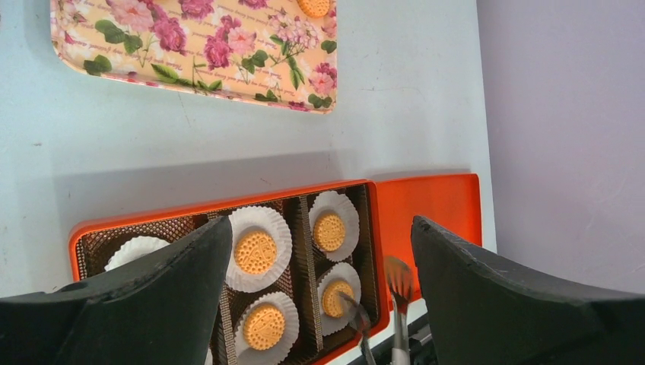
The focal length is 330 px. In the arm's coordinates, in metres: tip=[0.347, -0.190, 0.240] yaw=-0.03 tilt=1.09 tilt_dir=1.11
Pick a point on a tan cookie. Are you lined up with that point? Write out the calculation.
Tan cookie: pixel (265, 325)
Spot straight below the gripper: (181, 211)
Gap right in the picture ≈ 0.089 m
Gap up in the picture ≈ -0.130 m
Picture right, in the arm's axes = (cos(yaw), sin(yaw)) = (cos(-0.03), sin(-0.03)) = (1.000, -0.030)
Picture up, in the arm's axes = (-sin(yaw), cos(yaw)) = (0.030, 1.000)
Move = gap right × picture right + gap up × picture up = 0.089 × (1.000, -0.030) + (-0.130) × (0.030, 1.000) = (0.085, -0.133) m
Target = tip + move = (0.347, -0.190) + (0.085, -0.133) = (0.432, -0.323) m
Length of the move = √(0.085² + (-0.133)²) = 0.158 m
Lined up (within 0.02 m)? 0.158 ≥ 0.02, so no
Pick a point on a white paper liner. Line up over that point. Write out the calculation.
White paper liner: pixel (254, 218)
Spot straight below the gripper: (181, 211)
Gap right in the picture ≈ 0.073 m
Gap up in the picture ≈ -0.010 m
Picture right, in the arm's axes = (cos(yaw), sin(yaw)) = (cos(-0.03), sin(-0.03)) = (1.000, -0.030)
Picture up, in the arm's axes = (-sin(yaw), cos(yaw)) = (0.030, 1.000)
Move = gap right × picture right + gap up × picture up = 0.073 × (1.000, -0.030) + (-0.010) × (0.030, 1.000) = (0.073, -0.012) m
Target = tip + move = (0.347, -0.190) + (0.073, -0.012) = (0.420, -0.202) m
Length of the move = √(0.073² + (-0.012)²) = 0.074 m
Lined up before the move (within 0.02 m)? 0.074 ≥ 0.02, so no
